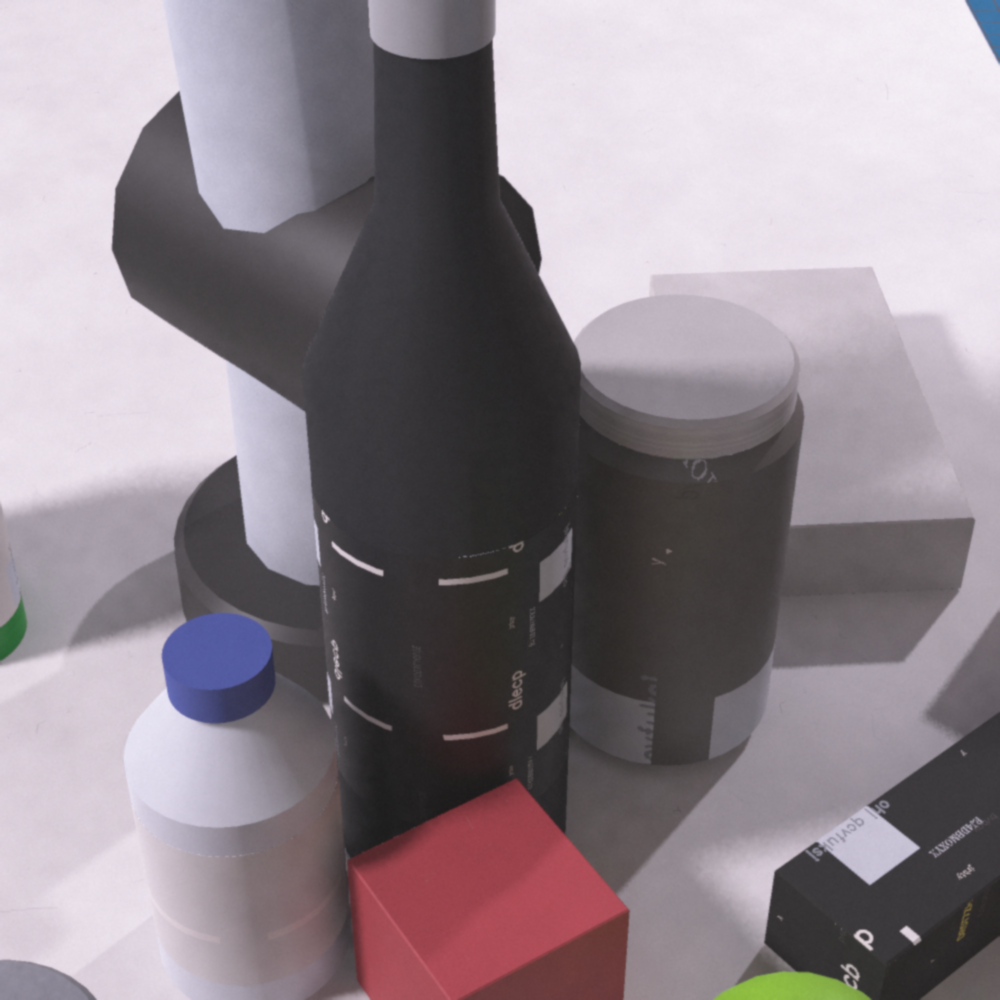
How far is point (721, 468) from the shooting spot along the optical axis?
55.2 cm

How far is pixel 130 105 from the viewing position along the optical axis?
1.01 metres

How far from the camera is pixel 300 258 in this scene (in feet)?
1.82

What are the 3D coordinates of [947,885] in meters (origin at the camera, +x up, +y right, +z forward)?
(-0.115, 0.134, 0.552)

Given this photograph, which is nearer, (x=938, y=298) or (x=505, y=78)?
(x=938, y=298)

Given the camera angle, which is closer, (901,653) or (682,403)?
(682,403)

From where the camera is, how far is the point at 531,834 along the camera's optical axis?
540mm

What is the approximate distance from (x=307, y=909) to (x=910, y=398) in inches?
13.38

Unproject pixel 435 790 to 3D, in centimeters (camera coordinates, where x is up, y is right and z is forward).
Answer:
(-8.7, -1.9, 55.5)

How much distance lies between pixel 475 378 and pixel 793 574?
263mm

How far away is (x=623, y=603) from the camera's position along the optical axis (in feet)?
1.93

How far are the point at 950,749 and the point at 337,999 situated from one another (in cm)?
21.0

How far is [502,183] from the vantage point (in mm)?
577

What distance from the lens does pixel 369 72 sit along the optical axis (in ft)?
1.76

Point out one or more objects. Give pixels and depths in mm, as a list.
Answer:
- bottle [239, 819]: 505 mm

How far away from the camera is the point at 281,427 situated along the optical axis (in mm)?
616

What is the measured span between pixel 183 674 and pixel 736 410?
0.18 m

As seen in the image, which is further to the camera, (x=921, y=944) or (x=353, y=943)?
(x=353, y=943)
